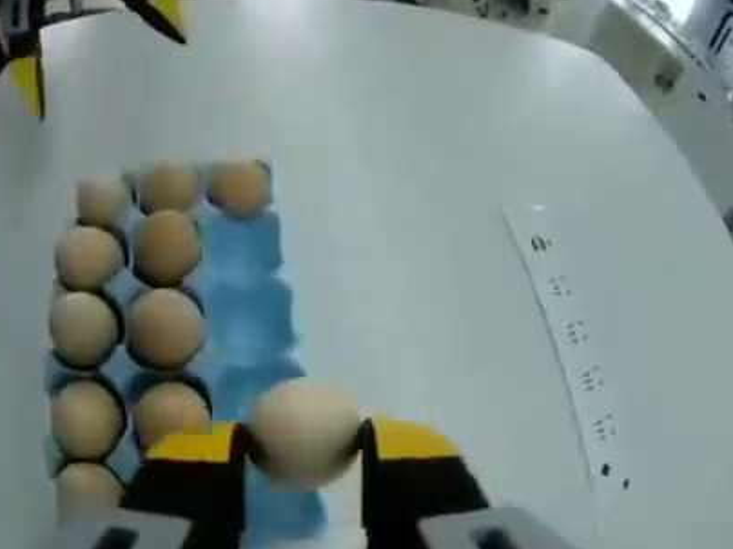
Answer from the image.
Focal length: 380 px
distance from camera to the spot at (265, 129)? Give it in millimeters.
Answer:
302 millimeters
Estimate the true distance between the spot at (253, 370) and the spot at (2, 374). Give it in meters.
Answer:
0.173 meters
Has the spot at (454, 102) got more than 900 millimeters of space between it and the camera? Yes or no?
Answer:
no
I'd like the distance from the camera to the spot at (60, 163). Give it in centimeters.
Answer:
23.5 centimeters
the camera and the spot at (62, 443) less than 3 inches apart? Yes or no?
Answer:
no
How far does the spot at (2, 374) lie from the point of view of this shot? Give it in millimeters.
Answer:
153 millimeters
